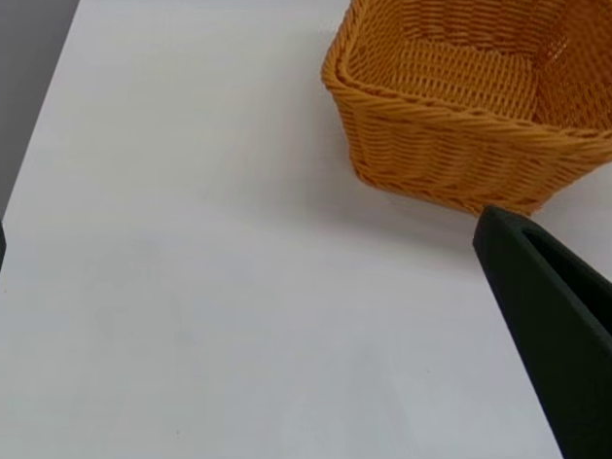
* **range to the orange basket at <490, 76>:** 0.58m
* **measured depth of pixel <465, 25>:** 0.61m
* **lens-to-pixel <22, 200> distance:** 0.41m
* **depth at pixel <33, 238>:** 0.38m
